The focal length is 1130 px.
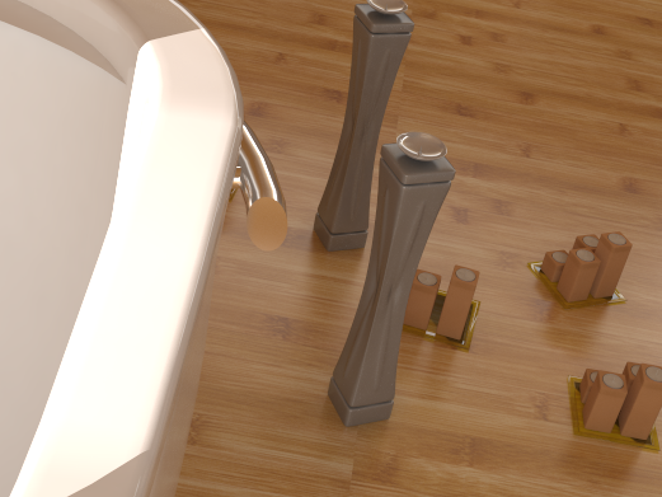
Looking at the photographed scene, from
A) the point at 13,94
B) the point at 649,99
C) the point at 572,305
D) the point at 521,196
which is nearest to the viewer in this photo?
the point at 13,94

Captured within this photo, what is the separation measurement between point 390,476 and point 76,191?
2.15 ft

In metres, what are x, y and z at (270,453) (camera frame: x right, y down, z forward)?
(-0.09, 0.30, 1.65)

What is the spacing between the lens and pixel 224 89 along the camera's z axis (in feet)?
3.50

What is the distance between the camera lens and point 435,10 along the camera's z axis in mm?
3036

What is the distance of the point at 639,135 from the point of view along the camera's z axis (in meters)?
2.65

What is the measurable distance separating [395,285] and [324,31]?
4.48ft

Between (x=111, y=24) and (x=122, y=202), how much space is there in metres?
0.30

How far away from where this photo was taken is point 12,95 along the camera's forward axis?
51.7 inches

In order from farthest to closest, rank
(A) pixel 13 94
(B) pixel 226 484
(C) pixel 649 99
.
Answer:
(C) pixel 649 99 > (B) pixel 226 484 > (A) pixel 13 94

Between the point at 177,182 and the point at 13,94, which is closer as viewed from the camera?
the point at 177,182

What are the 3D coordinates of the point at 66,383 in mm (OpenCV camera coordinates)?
(-194, 99, 842)

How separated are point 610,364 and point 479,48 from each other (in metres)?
1.19

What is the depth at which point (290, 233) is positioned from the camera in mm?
2096

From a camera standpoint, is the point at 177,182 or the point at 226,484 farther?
the point at 226,484

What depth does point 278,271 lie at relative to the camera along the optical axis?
1998mm

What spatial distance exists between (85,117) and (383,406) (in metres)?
0.70

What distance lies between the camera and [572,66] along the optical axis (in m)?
2.90

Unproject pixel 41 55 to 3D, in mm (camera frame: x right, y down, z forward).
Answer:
(-322, -215, 1268)

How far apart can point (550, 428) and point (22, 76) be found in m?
0.98

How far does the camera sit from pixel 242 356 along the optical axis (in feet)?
5.92

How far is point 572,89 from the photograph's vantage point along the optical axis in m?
2.79

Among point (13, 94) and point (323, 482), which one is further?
point (323, 482)
